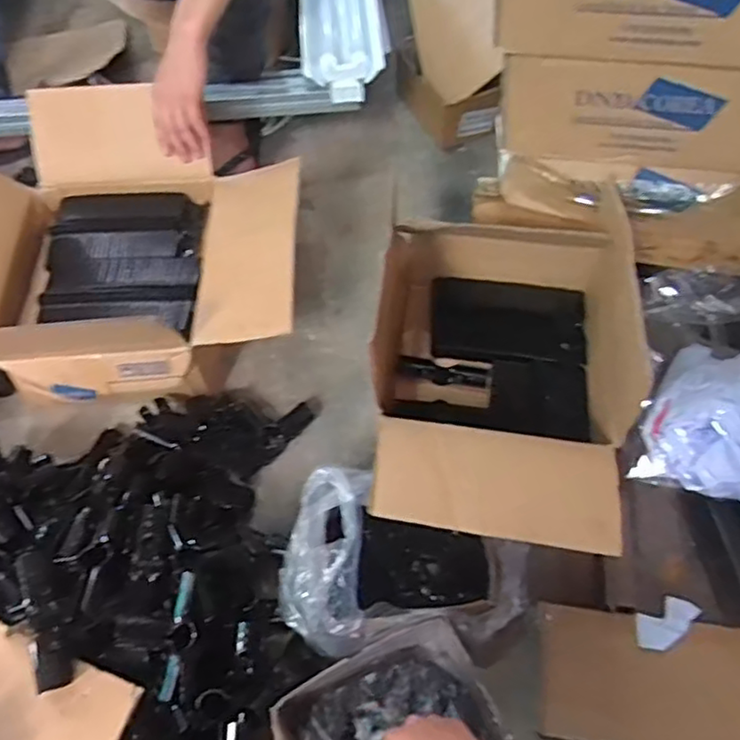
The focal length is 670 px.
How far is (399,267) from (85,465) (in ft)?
1.61

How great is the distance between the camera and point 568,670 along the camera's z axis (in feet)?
2.54

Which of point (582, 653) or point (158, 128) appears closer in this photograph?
point (582, 653)

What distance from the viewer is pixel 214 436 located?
0.88 meters

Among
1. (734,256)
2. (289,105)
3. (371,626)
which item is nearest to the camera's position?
(371,626)

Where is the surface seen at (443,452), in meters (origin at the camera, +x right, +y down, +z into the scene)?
(0.082, 0.092, 0.755)

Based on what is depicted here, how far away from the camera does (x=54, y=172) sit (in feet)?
3.31

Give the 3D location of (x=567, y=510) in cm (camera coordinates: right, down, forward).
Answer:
(20.4, 14.5, 69.4)

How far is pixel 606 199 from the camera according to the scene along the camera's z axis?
819mm

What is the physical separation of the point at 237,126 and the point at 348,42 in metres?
0.23

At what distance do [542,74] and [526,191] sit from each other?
191mm

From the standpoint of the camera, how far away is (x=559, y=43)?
0.68 meters

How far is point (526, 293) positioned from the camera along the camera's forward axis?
3.327 ft

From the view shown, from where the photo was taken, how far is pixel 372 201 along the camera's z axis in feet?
3.87

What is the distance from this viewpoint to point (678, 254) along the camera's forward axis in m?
0.95

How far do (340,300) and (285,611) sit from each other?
0.48 metres

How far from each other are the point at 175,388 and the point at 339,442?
0.769ft

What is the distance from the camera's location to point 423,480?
72.9cm

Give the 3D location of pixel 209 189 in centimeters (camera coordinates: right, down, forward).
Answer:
(-24.3, -27.4, 101.8)

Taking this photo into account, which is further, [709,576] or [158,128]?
[158,128]

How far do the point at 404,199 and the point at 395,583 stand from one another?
0.71m

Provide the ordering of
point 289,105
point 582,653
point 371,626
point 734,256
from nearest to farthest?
point 371,626
point 582,653
point 734,256
point 289,105
